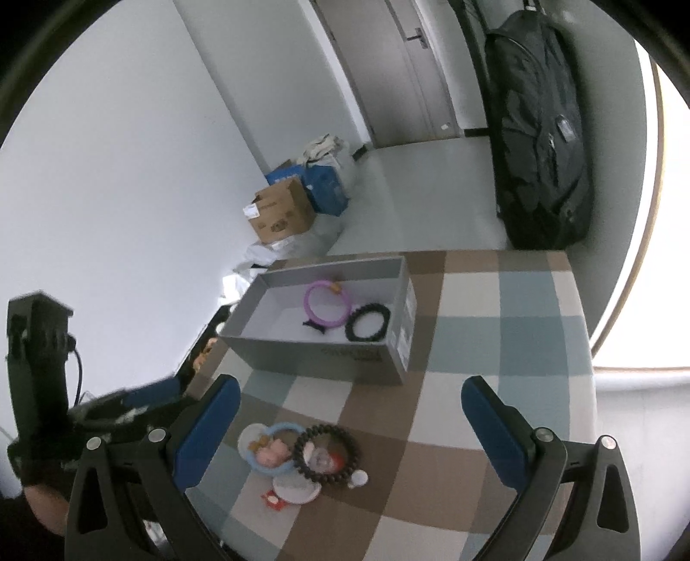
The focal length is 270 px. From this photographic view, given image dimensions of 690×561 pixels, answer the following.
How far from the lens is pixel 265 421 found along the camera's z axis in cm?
23.4

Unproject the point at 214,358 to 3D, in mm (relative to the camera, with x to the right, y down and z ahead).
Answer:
(-191, 81, 327)

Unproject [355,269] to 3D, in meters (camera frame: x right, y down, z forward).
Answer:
(0.003, -0.030, 0.265)

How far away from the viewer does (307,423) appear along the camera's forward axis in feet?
0.723

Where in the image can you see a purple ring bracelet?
(327, 304)

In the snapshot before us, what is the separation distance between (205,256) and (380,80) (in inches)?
81.63

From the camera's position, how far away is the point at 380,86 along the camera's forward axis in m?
1.783

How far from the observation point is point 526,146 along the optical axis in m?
0.281

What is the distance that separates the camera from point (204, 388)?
29.2 cm

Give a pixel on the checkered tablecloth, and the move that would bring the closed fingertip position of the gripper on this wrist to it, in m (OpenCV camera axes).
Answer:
(495, 327), offset (0.130, -0.011, 0.089)

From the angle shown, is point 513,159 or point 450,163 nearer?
point 513,159

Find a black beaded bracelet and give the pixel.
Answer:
[369, 322]

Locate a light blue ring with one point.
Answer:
[270,449]

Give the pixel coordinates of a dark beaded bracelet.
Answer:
(327, 455)

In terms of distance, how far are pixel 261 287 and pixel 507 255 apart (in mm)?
298

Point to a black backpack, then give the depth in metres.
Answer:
(538,129), 0.243 metres

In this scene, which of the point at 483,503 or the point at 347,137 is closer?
the point at 483,503

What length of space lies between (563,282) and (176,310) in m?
1.191

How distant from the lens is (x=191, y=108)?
80.6cm

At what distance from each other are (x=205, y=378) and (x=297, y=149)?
1626mm

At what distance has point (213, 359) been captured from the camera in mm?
324

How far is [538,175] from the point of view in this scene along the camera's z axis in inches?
11.79

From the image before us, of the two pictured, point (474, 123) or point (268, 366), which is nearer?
point (268, 366)
